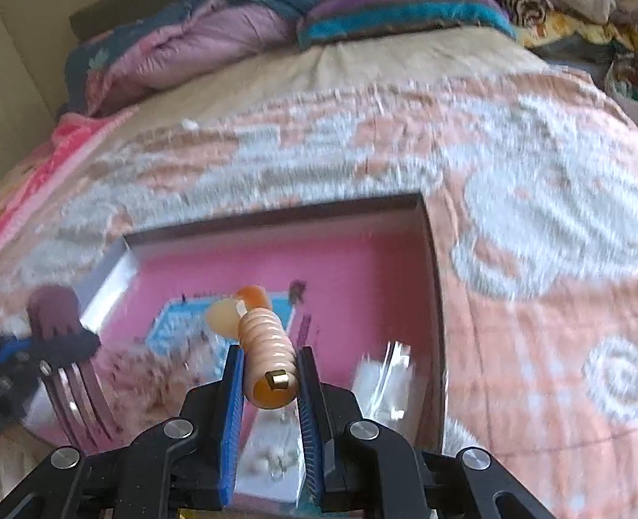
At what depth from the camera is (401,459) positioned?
0.067 meters

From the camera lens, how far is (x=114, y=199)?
0.502m

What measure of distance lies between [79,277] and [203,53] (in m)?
0.983

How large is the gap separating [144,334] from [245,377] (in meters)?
0.212

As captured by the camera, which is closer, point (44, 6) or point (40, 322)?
point (40, 322)

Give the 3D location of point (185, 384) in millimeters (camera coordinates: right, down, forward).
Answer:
(-79, 75, 202)

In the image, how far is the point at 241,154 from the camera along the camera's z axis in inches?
19.45

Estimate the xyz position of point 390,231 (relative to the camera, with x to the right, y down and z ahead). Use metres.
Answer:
(0.058, -0.022, 0.293)

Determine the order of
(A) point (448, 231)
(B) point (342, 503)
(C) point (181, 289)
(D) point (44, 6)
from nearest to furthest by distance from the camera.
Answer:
(B) point (342, 503)
(A) point (448, 231)
(C) point (181, 289)
(D) point (44, 6)

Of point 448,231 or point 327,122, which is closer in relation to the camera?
point 448,231

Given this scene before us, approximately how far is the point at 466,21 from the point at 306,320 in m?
0.999

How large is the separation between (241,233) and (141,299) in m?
0.115

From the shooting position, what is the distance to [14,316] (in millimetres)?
351

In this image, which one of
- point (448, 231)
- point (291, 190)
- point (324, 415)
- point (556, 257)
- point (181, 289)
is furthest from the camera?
point (291, 190)

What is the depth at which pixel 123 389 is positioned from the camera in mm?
202

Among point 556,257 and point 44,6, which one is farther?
point 44,6

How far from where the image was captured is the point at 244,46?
1.062 metres

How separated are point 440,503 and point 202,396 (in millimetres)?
65

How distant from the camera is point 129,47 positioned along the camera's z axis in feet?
3.226

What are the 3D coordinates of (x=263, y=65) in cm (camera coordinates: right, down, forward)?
(-14.6, -56.2, 95.6)

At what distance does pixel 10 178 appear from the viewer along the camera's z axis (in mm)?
1045

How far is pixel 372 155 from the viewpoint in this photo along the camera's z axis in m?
0.406

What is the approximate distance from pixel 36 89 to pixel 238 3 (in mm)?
2231
